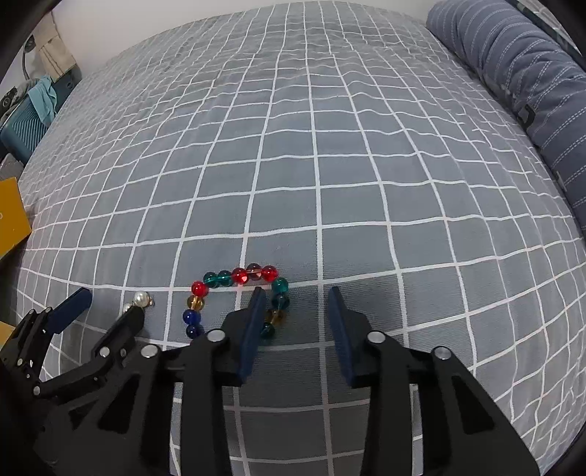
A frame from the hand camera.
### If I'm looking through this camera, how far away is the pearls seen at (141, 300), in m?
0.126

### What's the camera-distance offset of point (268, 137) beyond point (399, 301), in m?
0.078

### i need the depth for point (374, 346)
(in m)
0.069

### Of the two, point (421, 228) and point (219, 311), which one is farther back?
point (421, 228)

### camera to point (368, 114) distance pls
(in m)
0.218

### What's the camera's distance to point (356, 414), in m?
0.094

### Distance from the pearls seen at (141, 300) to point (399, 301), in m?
0.171

